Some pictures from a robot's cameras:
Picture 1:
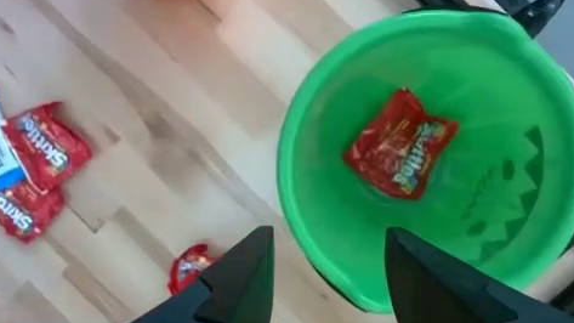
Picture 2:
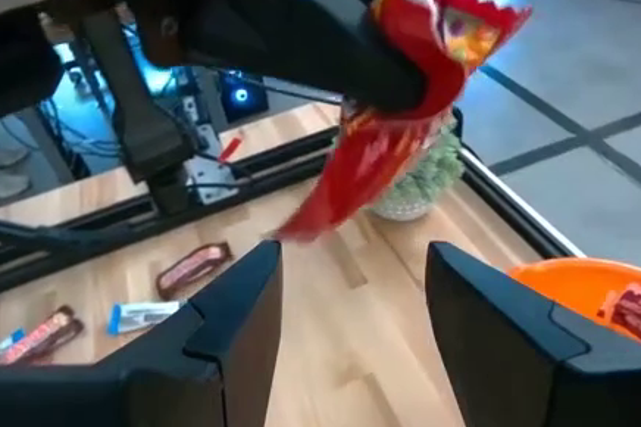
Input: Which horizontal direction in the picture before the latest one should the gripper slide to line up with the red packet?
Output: Right
